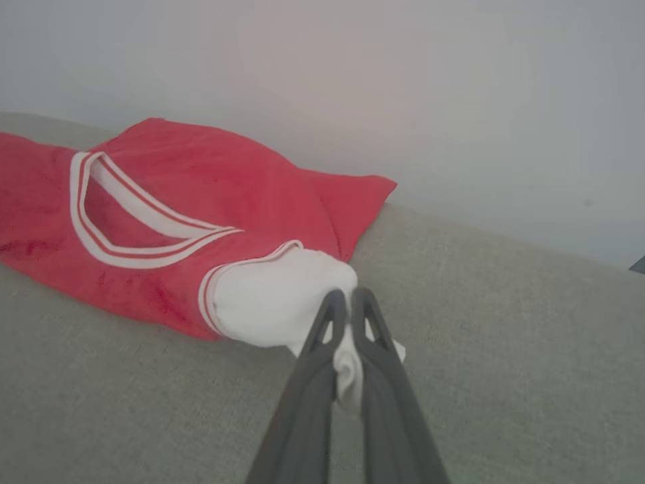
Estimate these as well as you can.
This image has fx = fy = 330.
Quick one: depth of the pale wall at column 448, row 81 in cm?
Maybe 34.4 centimeters.
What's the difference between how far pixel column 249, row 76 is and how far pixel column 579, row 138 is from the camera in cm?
6.9 centimeters.
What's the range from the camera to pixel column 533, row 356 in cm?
About 23.1 centimeters.
